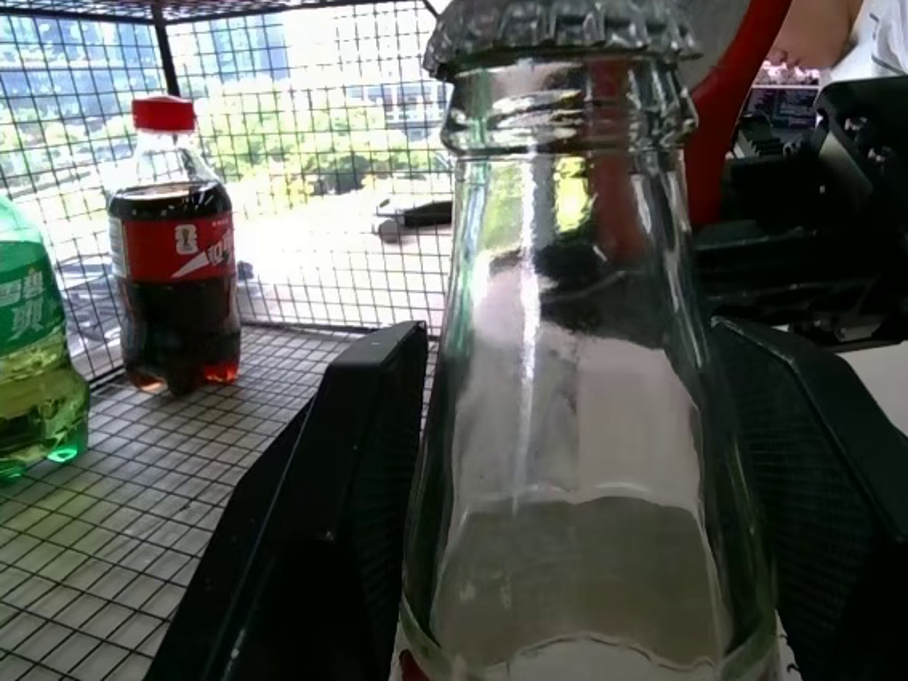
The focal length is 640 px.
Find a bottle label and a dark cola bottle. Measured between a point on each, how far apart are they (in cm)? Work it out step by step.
Bottle label: pixel (165, 249), depth ≈ 33.1 cm
Dark cola bottle: pixel (168, 207), depth ≈ 32.9 cm
Offset across the image ≈ 2.2 cm
Depth offset = 33.1 - 32.9 = 0.2 cm
Straight-line distance = √(offset across the image² + depth offset²) = √(2.2² + 0.2²) = 2.2 cm
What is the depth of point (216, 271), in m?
0.351
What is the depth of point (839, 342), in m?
0.138
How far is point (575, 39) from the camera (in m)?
0.071
